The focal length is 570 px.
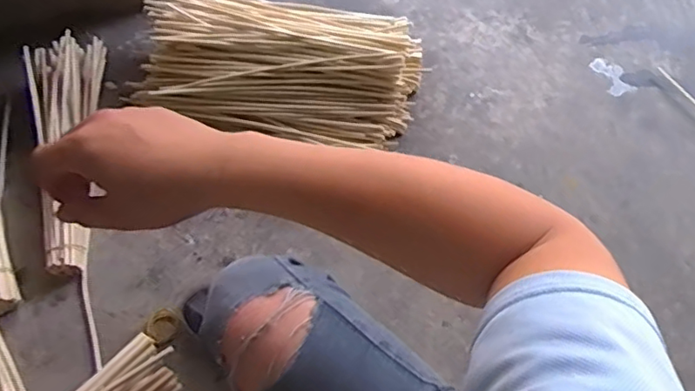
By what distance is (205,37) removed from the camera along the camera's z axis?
3.531 feet

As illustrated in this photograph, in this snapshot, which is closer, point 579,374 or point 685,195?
point 579,374

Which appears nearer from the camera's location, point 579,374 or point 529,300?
point 579,374

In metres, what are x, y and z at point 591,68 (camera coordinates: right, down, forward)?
(0.522, -0.272, 1.160)

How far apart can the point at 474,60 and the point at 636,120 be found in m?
0.36

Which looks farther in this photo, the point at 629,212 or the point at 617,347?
the point at 629,212

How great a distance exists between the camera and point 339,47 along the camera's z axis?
1.05m

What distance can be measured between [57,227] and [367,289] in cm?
51.1

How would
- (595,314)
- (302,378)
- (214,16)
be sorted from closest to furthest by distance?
1. (595,314)
2. (302,378)
3. (214,16)

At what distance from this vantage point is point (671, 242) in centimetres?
96.6

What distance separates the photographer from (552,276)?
0.30 meters

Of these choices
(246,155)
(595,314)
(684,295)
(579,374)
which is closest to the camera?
(579,374)

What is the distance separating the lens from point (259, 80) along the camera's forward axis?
3.454 ft

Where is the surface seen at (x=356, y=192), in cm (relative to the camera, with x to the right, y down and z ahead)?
(0.7, -0.2, 35.9)

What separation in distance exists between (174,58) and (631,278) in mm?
902

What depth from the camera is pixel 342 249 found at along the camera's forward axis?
1.03 m

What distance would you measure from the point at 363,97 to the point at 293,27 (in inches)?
7.52

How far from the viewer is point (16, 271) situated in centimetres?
104.9

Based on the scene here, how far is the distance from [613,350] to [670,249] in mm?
860

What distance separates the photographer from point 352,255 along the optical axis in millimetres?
1027

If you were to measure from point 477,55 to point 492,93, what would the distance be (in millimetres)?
102

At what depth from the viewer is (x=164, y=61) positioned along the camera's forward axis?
1079 mm

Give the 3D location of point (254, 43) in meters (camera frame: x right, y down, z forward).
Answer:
(-0.166, -0.278, 1.075)
